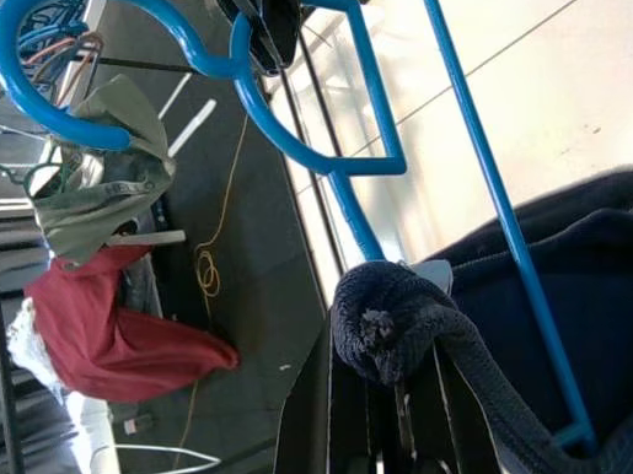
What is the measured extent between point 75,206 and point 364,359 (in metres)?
0.931

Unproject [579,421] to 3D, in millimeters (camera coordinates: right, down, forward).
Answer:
(80, 56, 149)

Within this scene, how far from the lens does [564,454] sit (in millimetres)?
135

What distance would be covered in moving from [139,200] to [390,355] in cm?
93.4

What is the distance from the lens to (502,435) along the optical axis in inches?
4.70

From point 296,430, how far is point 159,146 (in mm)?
928

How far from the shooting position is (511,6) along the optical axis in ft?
2.989

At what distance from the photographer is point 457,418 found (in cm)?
7.3

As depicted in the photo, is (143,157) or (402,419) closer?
(402,419)

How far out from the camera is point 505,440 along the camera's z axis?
120mm

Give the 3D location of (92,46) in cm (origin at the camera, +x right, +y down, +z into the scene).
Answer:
(-42.1, -35.9, 94.9)

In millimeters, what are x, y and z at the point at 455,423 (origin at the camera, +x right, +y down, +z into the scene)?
(20, 27, 72)

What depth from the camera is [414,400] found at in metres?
0.076

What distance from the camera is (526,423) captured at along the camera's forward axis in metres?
0.123

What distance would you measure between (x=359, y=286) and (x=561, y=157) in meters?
0.900

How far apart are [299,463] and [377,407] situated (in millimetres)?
16

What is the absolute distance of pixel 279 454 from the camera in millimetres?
71

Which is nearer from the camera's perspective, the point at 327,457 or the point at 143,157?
the point at 327,457

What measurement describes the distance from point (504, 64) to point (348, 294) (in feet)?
3.177

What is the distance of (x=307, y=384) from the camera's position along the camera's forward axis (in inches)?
3.05

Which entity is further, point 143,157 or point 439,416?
point 143,157
